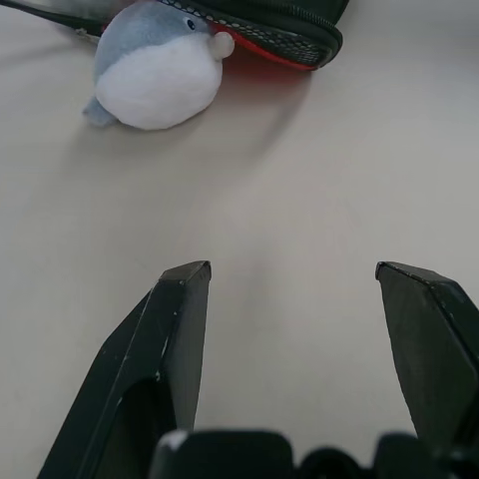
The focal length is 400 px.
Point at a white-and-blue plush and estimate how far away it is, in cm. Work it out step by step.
Location: (159, 55)
Edge pixels: (96, 52), (214, 96)
Size in the image = sqrt((214 - 96)^2 + (96 - 52)^2) = 126 px
Physical size: about 6.9 cm
Depth = focal length * physical size / size in the image = 400 * 6.9 / 126 = 21.9 cm
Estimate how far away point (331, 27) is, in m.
0.206
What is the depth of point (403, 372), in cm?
8.6
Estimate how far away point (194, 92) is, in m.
0.228
